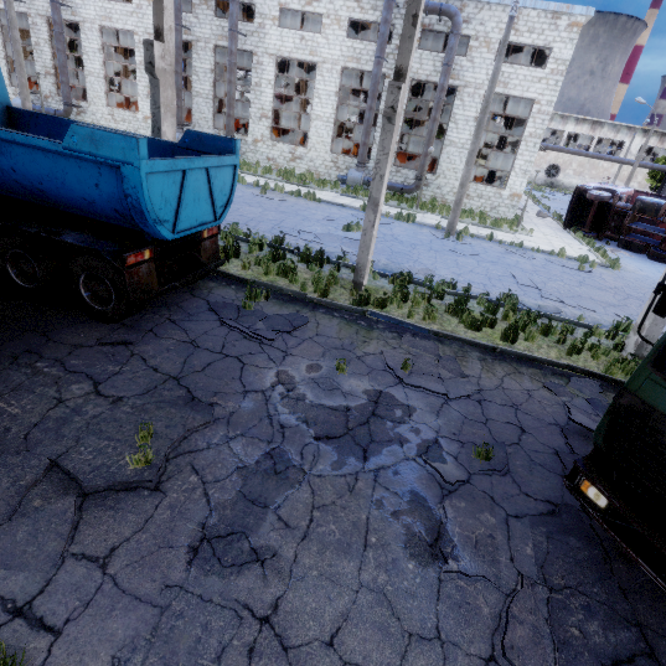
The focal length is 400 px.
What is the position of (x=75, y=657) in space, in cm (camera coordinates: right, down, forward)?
(-197, 248, 323)

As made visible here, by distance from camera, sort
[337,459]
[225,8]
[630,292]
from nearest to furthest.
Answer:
[337,459]
[630,292]
[225,8]

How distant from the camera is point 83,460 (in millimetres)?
4678

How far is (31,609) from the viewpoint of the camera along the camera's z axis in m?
3.46

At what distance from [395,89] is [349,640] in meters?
9.19

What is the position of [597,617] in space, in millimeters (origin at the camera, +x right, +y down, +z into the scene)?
(2634, 2814, 3964)

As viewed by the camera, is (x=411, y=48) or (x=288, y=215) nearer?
(x=411, y=48)

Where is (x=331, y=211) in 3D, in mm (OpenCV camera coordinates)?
(-32, -5863, 18789)

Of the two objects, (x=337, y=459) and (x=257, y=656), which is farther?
(x=337, y=459)

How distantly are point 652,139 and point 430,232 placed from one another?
5702 cm

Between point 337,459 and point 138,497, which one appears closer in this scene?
point 138,497

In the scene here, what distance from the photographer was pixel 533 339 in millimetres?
9279

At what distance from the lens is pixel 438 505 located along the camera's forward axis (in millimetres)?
4918

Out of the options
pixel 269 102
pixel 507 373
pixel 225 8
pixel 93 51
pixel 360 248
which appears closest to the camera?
pixel 507 373

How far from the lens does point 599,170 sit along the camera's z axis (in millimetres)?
55484

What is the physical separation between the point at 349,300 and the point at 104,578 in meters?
6.87

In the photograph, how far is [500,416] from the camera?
21.9 feet

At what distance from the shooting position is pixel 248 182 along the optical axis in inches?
835

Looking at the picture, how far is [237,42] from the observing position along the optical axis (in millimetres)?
24722

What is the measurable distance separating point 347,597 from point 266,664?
0.88 meters

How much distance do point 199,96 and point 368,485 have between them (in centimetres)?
3106

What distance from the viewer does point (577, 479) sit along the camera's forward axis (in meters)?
4.01

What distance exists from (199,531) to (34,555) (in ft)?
4.60
